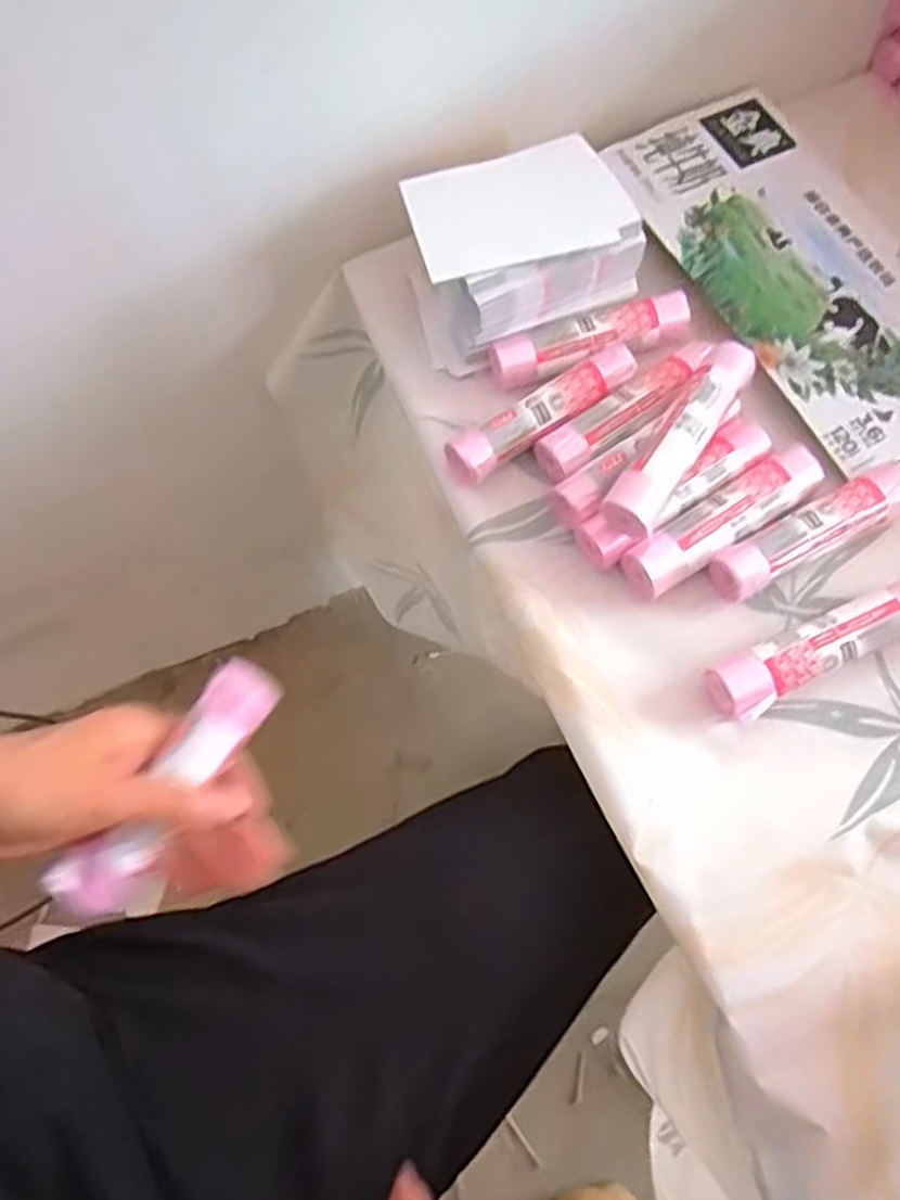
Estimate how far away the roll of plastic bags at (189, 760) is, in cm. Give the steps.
Edge pixels: (270, 675), (64, 920)
Real span ≈ 14.2 cm
Span in the image = √((270 - 64)² + (920 - 675)²) = 320 px
Focal length ≈ 850 px
Distance = focal length × real span / span in the image = 850 × 14.2 / 320 = 37.7 cm
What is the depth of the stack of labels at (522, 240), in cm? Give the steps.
Edge pixels: (427, 278), (641, 220)
Real span ≈ 13.2 cm
Span in the image = √((641 - 427)² + (278 - 220)²) = 222 px
Distance = focal length × real span / span in the image = 850 × 13.2 / 222 = 50.5 cm
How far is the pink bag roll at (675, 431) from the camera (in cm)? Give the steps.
Edge pixels: (741, 344), (618, 529)
Real span ≈ 12.0 cm
Span in the image = √((741 - 618)² + (529 - 344)²) = 222 px
Distance = focal length × real span / span in the image = 850 × 12.0 / 222 = 45.9 cm
